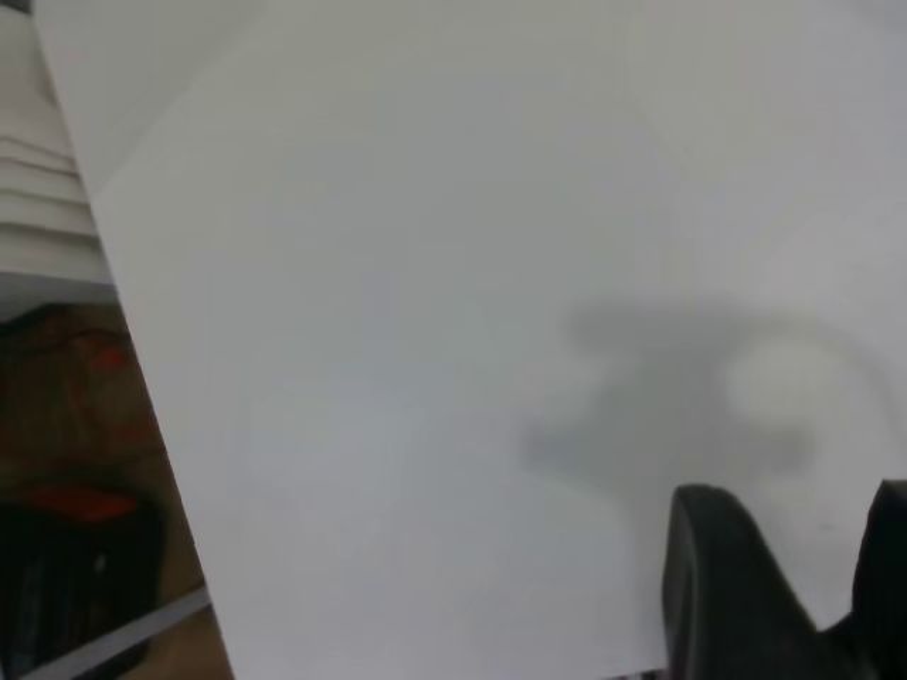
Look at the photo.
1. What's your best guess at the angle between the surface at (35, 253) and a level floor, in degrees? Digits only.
86
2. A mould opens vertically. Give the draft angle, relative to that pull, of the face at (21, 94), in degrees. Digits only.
6
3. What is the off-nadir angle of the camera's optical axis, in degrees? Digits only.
17
